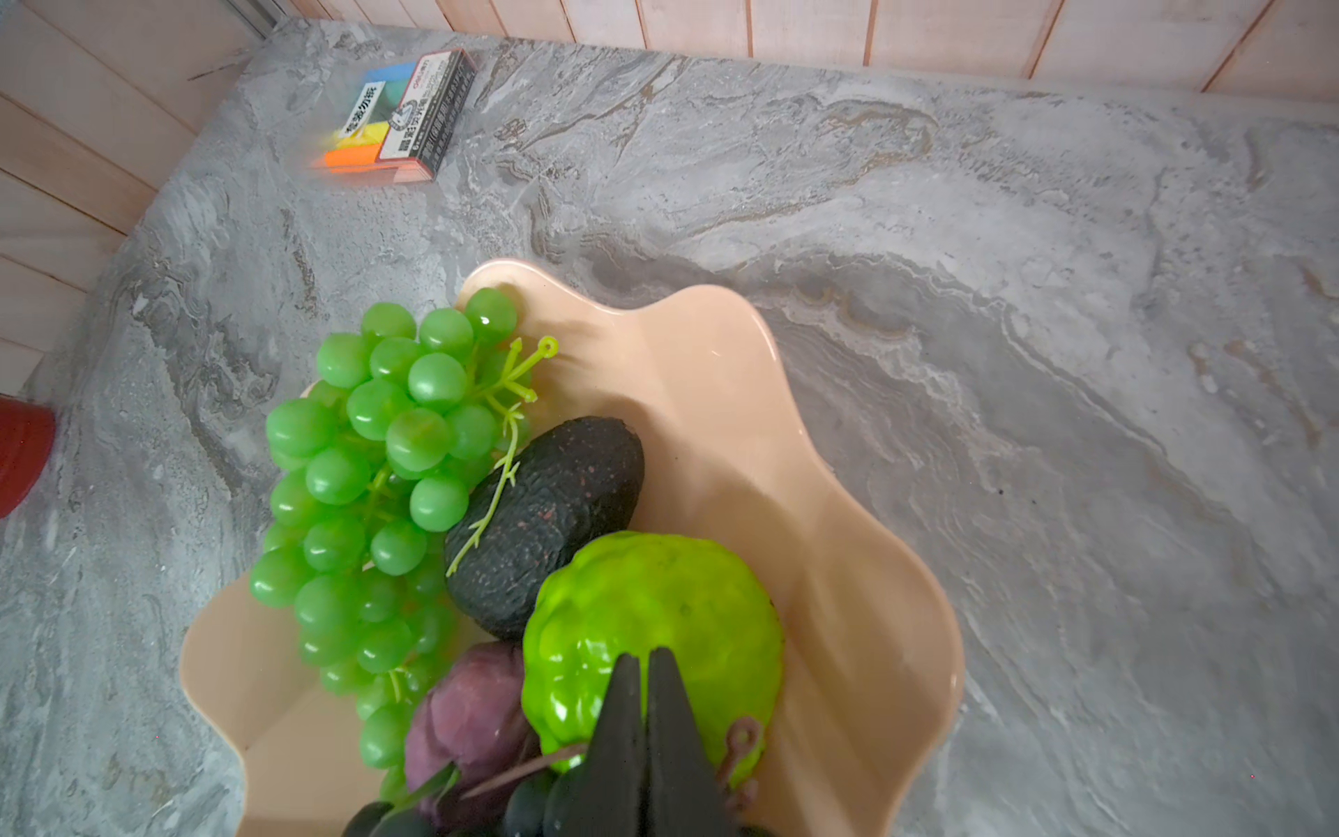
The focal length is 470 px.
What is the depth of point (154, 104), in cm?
48.7
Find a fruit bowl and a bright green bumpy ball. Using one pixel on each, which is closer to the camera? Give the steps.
Fruit bowl: pixel (676, 364), depth ~ 16.6 cm
Bright green bumpy ball: pixel (644, 591), depth ~ 12.5 cm
Comparison: 12.5 < 16.6
Closer: bright green bumpy ball
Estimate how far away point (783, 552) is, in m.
0.145
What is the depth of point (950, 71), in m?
0.244
